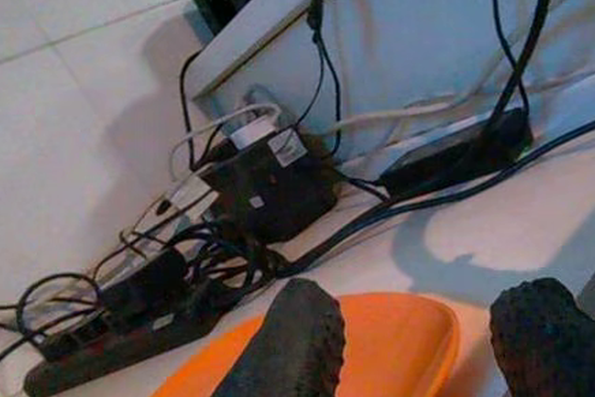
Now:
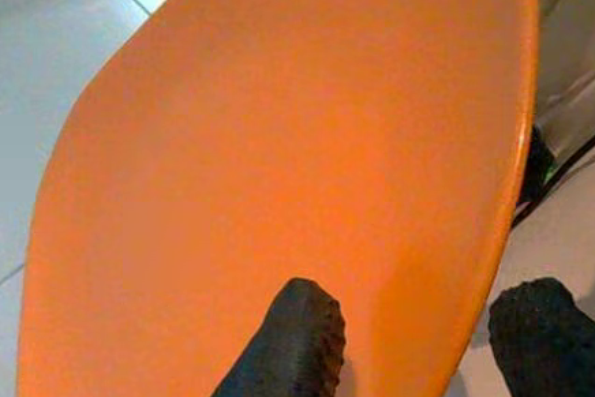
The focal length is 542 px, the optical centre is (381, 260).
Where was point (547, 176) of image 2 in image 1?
[522, 154]
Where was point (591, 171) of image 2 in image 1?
[568, 160]
